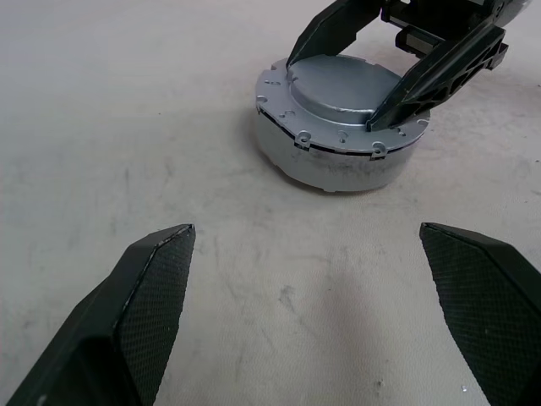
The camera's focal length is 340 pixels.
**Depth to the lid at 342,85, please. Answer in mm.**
170 mm

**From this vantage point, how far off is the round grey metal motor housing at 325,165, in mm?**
158 mm

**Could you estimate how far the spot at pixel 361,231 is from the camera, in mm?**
168 mm

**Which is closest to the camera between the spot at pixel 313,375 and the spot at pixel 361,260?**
the spot at pixel 313,375

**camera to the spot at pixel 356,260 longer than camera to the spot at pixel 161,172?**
no

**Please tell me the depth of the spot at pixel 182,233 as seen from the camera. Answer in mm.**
91 mm

